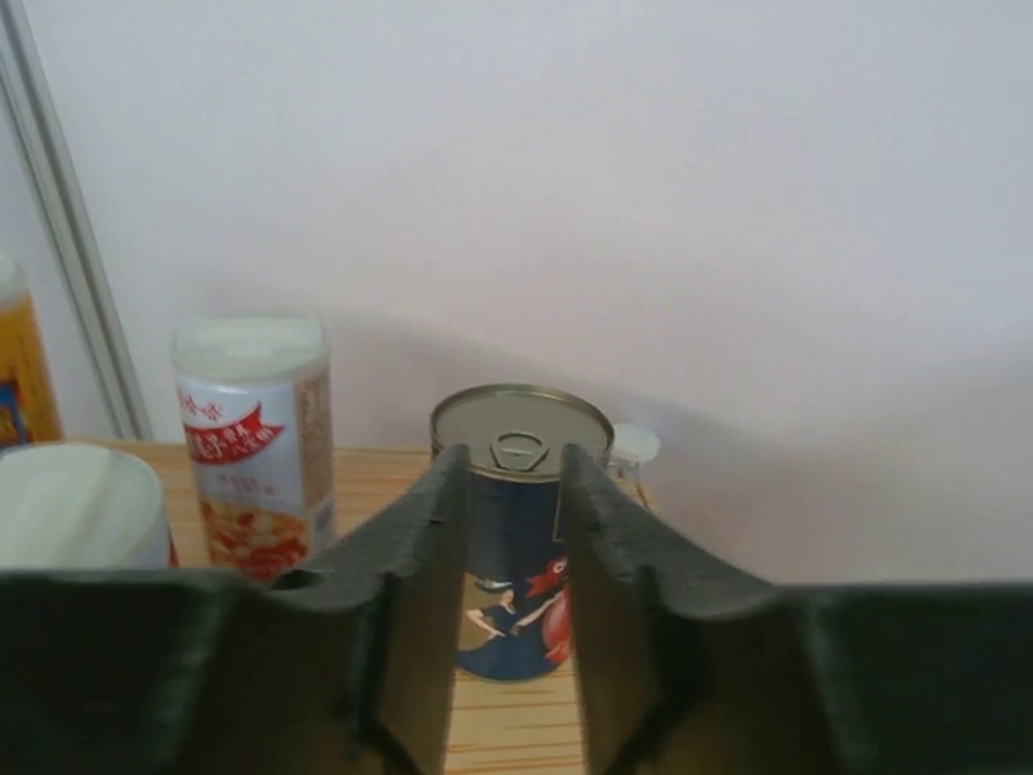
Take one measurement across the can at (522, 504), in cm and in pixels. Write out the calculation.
Real size ≈ 12.6 cm
Edges: (522, 385), (522, 680)
Size in pixels = 680 - 385 = 295 px
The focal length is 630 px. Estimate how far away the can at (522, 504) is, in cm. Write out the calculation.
Depth = focal length · real size / size in pixels = 630 · 12.6 / 295 = 26.9 cm
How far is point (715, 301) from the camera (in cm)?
36.9
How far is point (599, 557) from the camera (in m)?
0.083
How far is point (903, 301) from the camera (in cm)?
32.4
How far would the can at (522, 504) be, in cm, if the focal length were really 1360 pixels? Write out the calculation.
Depth = focal length · real size / size in pixels = 1360 · 12.6 / 295 = 58.1 cm
